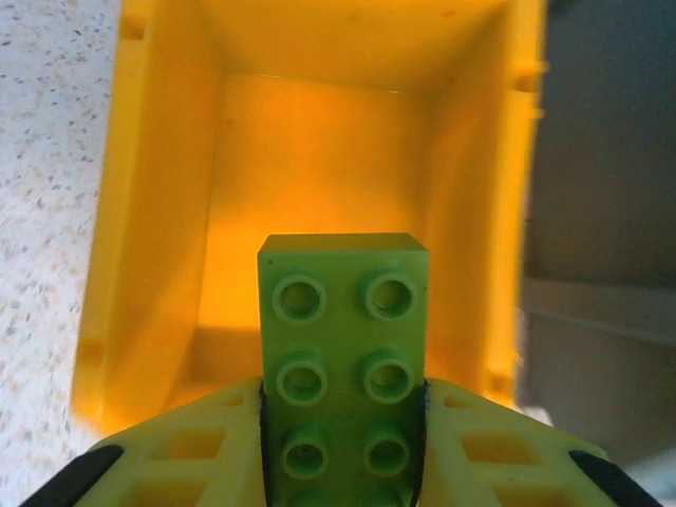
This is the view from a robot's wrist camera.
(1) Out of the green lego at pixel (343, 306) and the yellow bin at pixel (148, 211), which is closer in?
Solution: The green lego.
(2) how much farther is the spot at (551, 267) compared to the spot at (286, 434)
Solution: 105 mm.
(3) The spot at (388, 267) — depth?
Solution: 73 mm.
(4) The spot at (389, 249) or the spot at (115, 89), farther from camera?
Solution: The spot at (115, 89).
